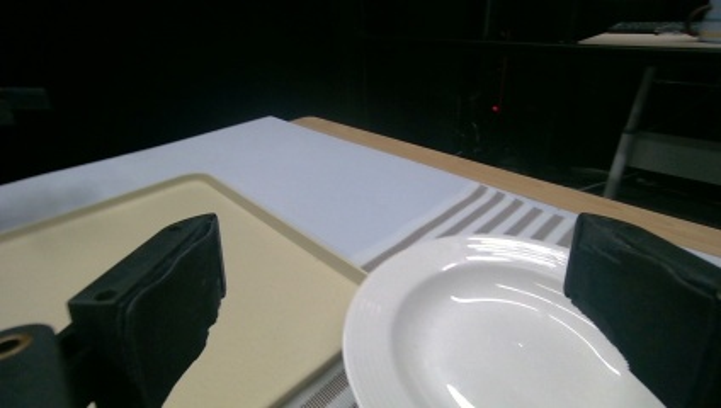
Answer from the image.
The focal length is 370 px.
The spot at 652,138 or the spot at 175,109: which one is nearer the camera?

The spot at 175,109 sits closer.

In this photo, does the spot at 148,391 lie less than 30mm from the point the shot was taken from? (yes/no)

No

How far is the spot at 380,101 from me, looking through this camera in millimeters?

Its depth is about 1751mm.

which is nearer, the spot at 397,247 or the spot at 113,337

The spot at 113,337 is closer.

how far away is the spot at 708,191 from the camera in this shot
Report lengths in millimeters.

The depth is 1426mm.

